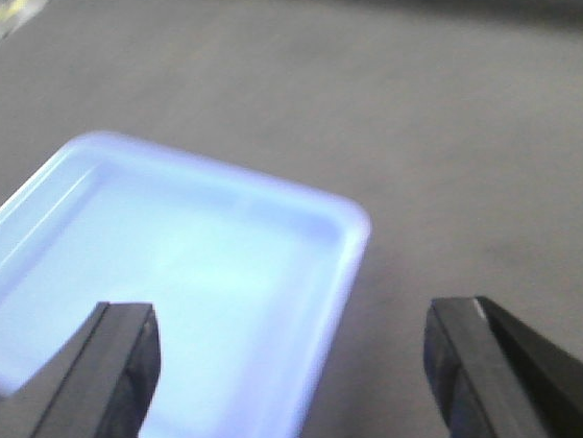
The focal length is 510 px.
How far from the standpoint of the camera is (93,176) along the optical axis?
59.8 centimetres

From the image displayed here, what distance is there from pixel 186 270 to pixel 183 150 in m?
0.185

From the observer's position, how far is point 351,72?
719 mm

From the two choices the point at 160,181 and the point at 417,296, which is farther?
the point at 160,181

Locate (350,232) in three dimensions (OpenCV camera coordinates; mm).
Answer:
(59, 13, 512)

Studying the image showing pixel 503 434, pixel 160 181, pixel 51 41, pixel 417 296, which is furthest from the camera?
pixel 51 41

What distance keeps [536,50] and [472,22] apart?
112 millimetres

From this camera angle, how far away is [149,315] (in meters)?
0.107

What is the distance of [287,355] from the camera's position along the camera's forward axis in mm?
427

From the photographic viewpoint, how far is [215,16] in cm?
86.0

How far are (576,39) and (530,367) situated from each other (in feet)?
2.661

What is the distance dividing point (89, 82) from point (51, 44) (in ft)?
0.478

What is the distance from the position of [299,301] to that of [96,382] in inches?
14.84

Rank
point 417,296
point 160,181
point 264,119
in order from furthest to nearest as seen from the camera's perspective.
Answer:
point 264,119
point 160,181
point 417,296

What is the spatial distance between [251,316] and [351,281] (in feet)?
0.322

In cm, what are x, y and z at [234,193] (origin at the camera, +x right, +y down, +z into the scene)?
(-6.2, -2.8, 55.4)

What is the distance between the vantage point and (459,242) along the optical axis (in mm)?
512

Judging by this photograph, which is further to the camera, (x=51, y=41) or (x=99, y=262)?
(x=51, y=41)

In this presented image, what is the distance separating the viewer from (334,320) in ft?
1.484

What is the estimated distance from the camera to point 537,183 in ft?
1.864

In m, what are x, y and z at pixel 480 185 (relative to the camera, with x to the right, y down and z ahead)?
(0.206, -0.037, 0.567)

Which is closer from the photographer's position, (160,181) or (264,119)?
(160,181)

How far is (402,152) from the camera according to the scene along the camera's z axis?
0.603m
